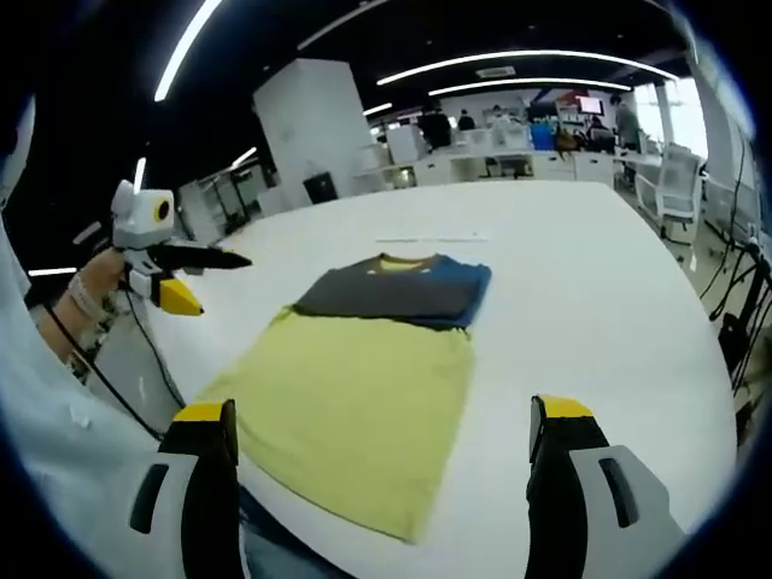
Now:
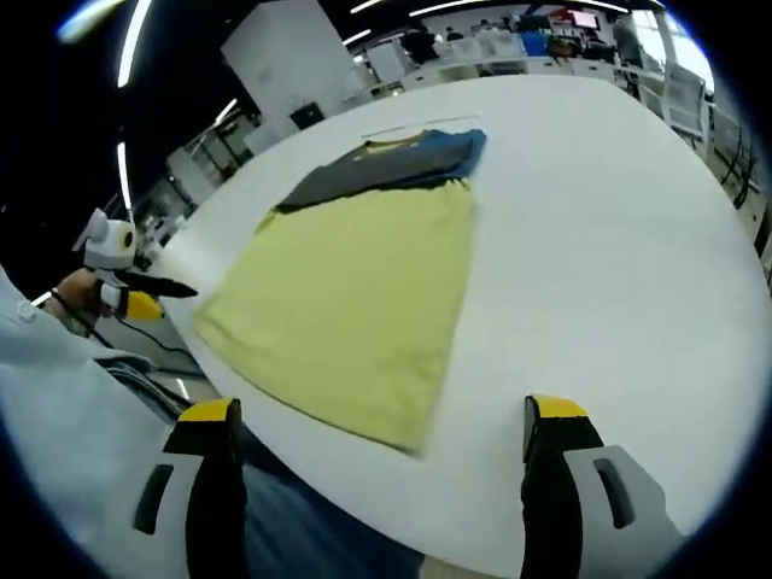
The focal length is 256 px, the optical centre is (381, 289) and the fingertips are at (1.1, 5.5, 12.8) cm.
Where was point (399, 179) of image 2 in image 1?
[411, 315]
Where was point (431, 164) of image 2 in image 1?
[440, 305]
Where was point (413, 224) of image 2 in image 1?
[419, 368]
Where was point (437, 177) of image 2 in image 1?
[444, 322]
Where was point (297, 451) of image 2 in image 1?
[311, 533]
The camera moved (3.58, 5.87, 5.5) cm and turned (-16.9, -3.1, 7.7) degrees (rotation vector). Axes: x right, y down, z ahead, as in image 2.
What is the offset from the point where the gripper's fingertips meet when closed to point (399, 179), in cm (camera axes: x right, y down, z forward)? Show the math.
Match in image 1: (411, 315)
Lens distortion: too large to triangulate
Estimated depth ≈ 29.4 cm
Right of the camera ≈ 2.3 cm
Down from the camera ≈ -13.6 cm
Offset = (right, down, depth) - fingertips = (2.3, -13.6, 29.4) - (1.1, 5.5, 12.8) = (1.2, -19.1, 16.6) cm
Between the fingers? no
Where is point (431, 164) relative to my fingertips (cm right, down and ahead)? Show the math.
Match in image 1: (440, 305)
Lens distortion: too large to triangulate
Estimated depth ≈ 28.4 cm
Right of the camera ≈ 6.1 cm
Down from the camera ≈ -15.4 cm
Offset = (right, down, depth) - fingertips = (6.1, -15.4, 28.4) - (1.1, 5.5, 12.8) = (5.0, -20.9, 15.6) cm
Between the fingers? no
